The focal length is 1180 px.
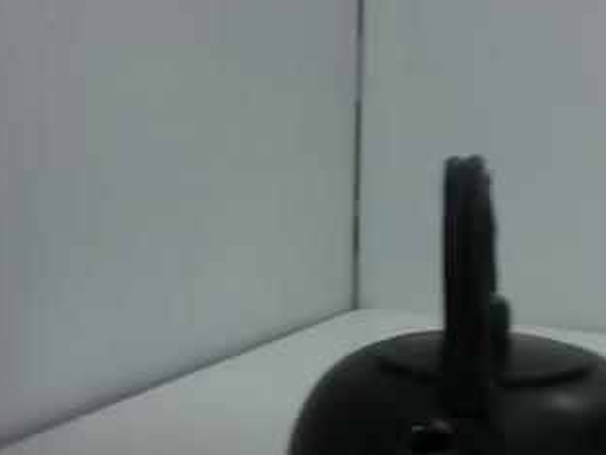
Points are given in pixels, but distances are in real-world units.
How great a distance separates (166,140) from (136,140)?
1.07 inches

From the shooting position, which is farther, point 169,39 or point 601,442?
point 169,39

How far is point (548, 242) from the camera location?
2.791 feet

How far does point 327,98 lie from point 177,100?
0.178 metres

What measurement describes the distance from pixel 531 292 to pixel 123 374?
322 mm

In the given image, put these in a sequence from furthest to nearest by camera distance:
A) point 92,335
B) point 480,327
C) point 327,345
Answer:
point 327,345 > point 92,335 > point 480,327

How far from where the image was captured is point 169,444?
60.2 cm

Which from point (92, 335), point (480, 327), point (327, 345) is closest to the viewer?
point (480, 327)

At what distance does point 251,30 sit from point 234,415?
10.12 inches

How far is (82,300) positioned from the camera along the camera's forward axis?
649mm

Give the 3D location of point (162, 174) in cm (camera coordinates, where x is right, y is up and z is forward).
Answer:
(-8.3, 3.2, 69.9)

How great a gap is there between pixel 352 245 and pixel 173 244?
8.99 inches

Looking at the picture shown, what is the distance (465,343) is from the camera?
0.379m

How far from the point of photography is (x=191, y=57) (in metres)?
0.713

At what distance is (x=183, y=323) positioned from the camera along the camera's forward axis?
0.732 metres

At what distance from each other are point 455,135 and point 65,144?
13.32 inches

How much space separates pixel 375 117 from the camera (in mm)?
894

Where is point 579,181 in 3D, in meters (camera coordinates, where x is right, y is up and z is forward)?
(0.188, 0.031, 0.833)

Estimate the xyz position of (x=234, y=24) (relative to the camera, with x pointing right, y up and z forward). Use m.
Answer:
(-0.043, 0.128, 0.747)

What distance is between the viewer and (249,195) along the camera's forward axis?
782mm

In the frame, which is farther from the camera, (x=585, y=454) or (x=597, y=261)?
(x=597, y=261)

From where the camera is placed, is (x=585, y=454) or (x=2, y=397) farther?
(x=2, y=397)

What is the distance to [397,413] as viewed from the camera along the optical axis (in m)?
0.390
